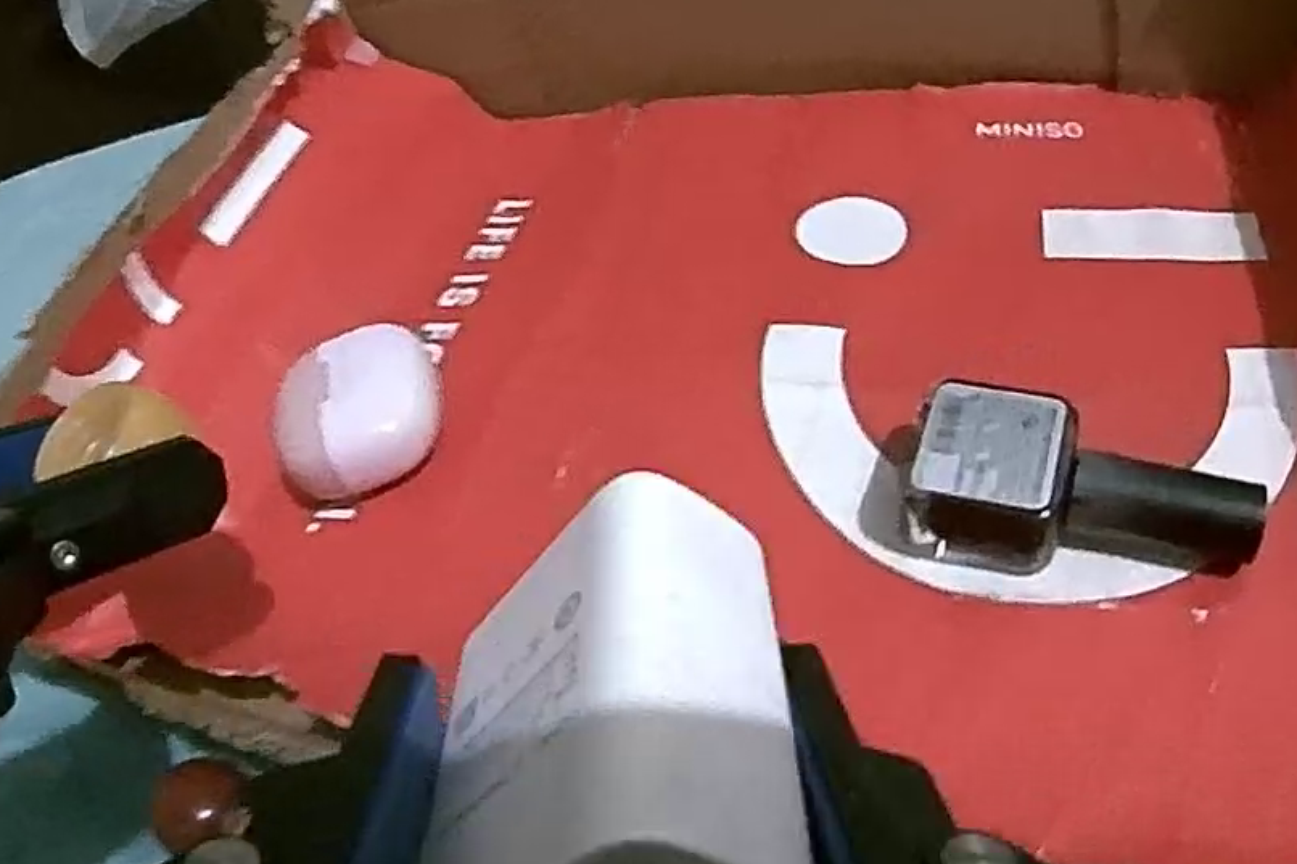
(1) The jar at (108, 425) is the goal; which way does the white charger block at (615, 789) move relative to the camera: farther or closer?
Solution: farther
(2) Along the camera's depth axis, is the watch at (1012, 477) closer or farther than the white charger block at (615, 789)?
Solution: farther
(3) Which way along the image's horizontal axis does the white charger block at (615, 789) need to go to meet the watch at (1012, 477)? Reply with left or right.
Solution: right
(4) Which way in the image, up or down, should the robot move the white charger block at (615, 789) to put it at the watch at (1012, 477)?
Solution: up
